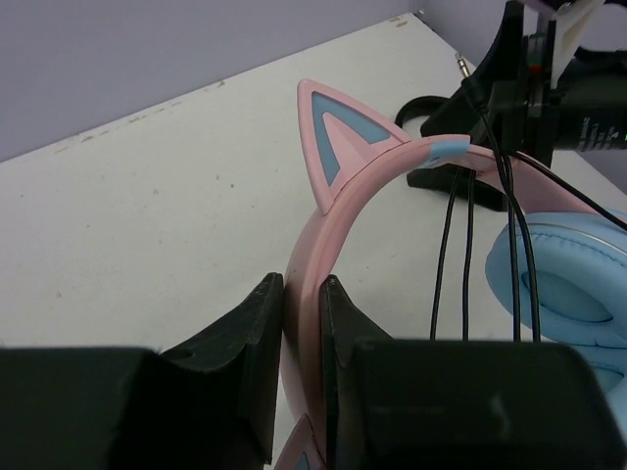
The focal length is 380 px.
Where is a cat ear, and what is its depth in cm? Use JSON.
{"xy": [345, 134], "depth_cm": 14.2}
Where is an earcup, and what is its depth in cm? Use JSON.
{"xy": [580, 249], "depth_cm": 18.0}
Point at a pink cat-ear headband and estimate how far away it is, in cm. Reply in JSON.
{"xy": [356, 151], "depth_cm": 14.2}
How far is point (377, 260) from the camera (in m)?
0.53
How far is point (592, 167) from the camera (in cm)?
64.8
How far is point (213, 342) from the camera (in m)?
0.08
